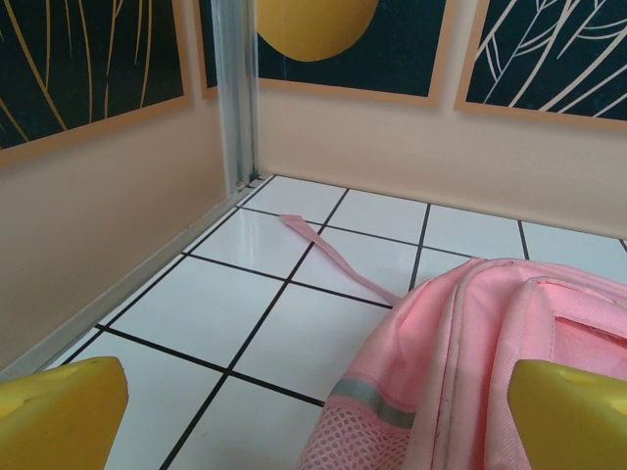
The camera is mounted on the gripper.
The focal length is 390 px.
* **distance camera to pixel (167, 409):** 22 centimetres.
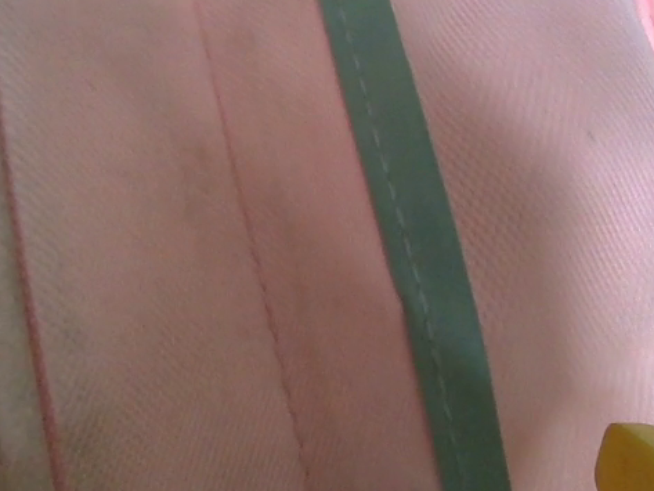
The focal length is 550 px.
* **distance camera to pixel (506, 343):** 12 centimetres.
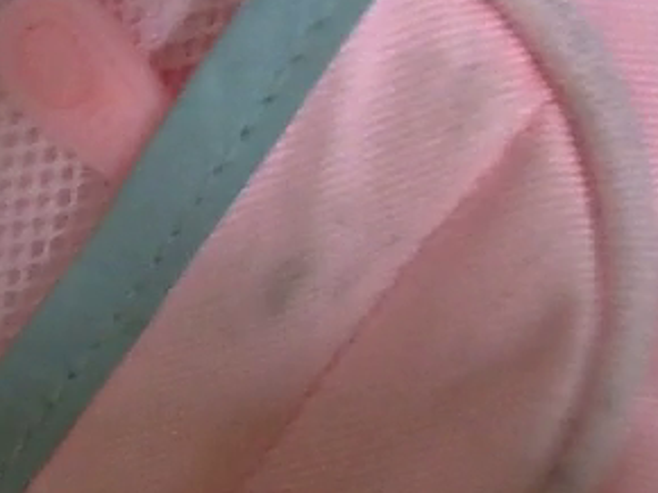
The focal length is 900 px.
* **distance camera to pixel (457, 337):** 9 centimetres.
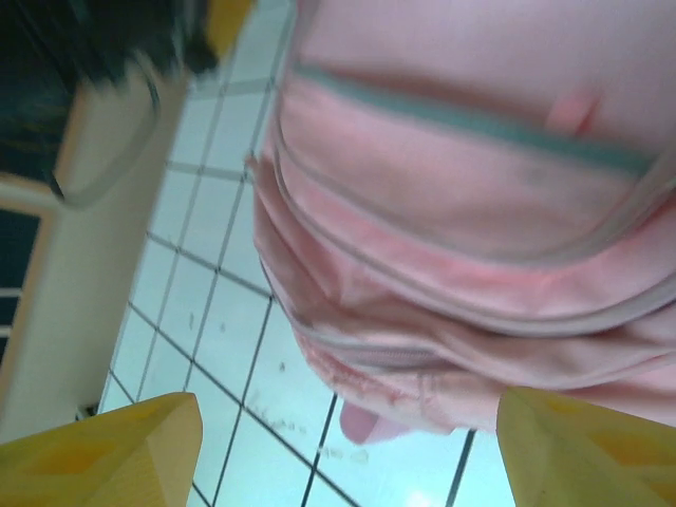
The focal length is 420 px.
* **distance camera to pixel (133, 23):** 19 centimetres.
